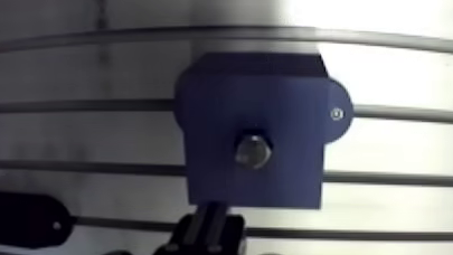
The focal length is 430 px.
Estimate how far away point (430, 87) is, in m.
0.276
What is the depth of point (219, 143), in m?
0.220
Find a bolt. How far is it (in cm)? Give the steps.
Pixel: (253, 147)
Edges: (239, 144), (269, 159)
Apparent size = √((269 - 239)² + (159 - 144)²) = 34 px
True size ≈ 1.7 cm
Distance = focal length · true size / apparent size = 430 · 1.7 / 34 = 21.5 cm
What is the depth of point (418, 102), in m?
0.280
